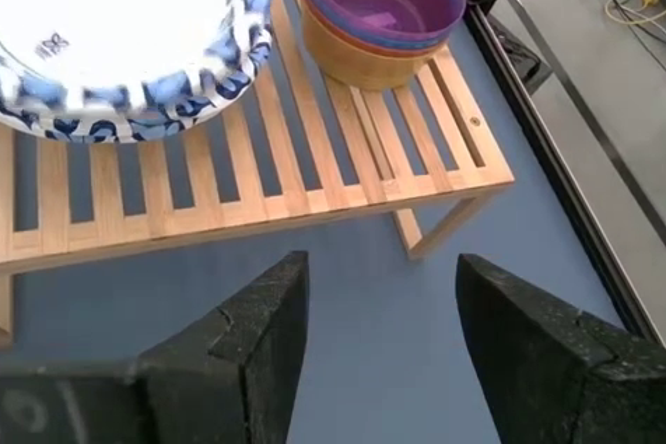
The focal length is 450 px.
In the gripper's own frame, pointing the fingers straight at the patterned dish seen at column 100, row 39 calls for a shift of 16.6cm to the left and 4.7cm up.
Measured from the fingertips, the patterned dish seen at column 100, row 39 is 26.7cm away.
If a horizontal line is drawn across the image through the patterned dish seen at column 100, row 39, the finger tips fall below it.
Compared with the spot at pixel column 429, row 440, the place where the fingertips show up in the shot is higher.
